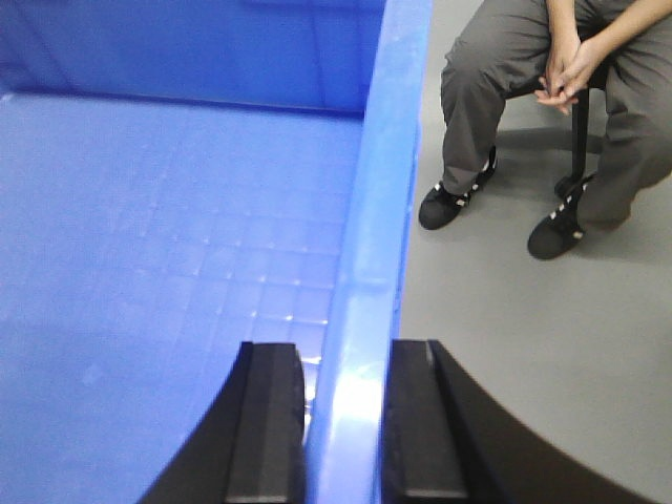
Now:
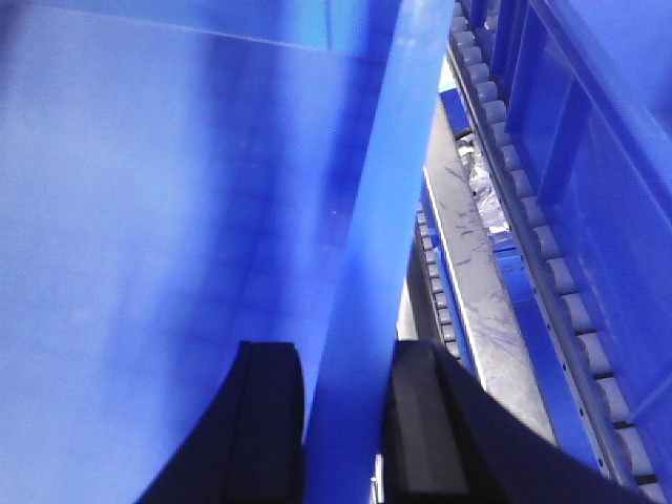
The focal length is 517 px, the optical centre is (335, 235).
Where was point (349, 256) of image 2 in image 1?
moved
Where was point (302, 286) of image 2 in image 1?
[235, 116]
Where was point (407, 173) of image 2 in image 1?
moved
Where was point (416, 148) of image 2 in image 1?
moved
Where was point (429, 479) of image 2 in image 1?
on the gripper
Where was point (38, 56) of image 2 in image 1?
out of view
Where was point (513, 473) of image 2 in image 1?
on the gripper
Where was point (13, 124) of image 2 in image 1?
out of view
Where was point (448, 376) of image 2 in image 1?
on the gripper
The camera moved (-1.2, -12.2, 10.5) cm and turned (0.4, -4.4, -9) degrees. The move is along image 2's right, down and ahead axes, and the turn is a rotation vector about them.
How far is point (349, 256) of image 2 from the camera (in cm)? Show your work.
Same point in image 1: it moved, so can't triangulate
Estimated depth: about 11.6 cm
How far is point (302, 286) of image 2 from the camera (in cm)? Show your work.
Same point in image 1: (235, 116)
Lens distortion: small
Corrected for the turn = (235, 116) rotated by (-0.4, 4.4, 9) degrees = (295, 110)
Parallax in y = 110 - 286 = -176 px
Pixels from centre = 110 - 235 = -125 px
Depth = (focal length * move down - pixels from centre * move ahead) / parallax = (517 * (-12.2) - (-125) * 10.5) / (-176) = (-6307.4 - (-1312.5)) / (-176) = -4994.9 / (-176) = 28.4 cm
